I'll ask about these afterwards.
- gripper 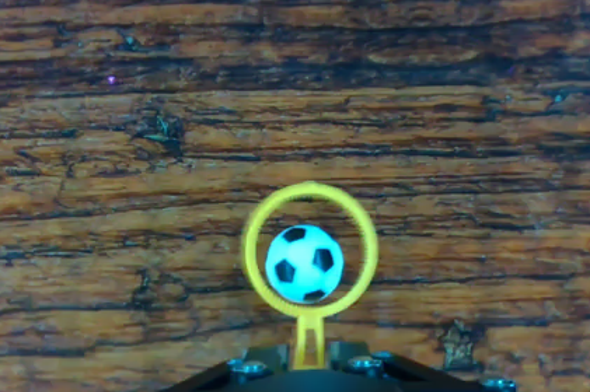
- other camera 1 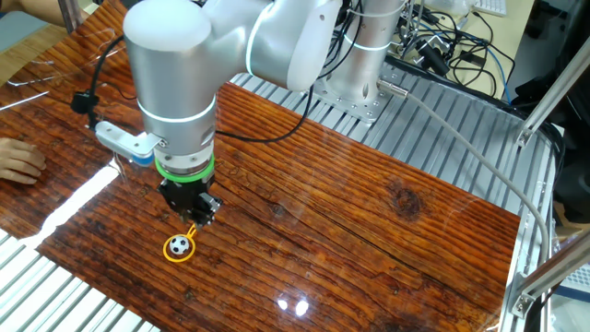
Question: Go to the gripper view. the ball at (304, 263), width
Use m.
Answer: 0.035 m

